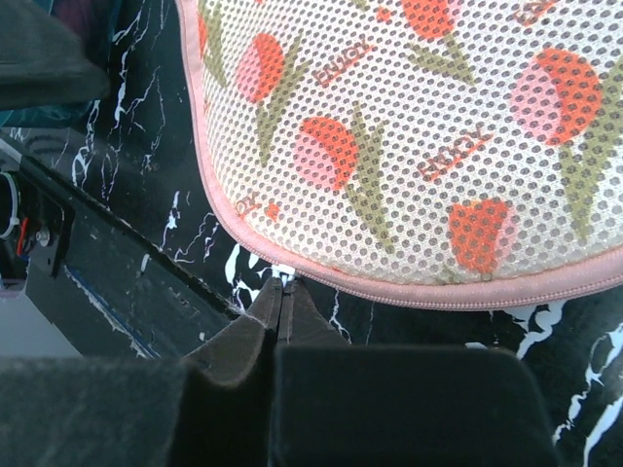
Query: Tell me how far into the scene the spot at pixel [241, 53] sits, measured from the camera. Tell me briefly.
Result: Around 16.4 centimeters.
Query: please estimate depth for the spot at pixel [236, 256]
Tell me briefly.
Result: About 25.4 centimeters from the camera.
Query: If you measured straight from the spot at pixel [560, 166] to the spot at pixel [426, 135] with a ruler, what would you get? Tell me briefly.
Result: Just about 3.7 centimeters.
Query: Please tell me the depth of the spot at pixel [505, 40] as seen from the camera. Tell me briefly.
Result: That's 12.6 centimeters.
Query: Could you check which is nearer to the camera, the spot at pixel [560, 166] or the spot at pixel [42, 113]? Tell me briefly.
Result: The spot at pixel [560, 166], by the look of it.
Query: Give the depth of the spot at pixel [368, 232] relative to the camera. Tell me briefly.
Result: Somewhere near 12.6 centimeters.
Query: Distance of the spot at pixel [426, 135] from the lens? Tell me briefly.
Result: Close to 13.0 centimeters.
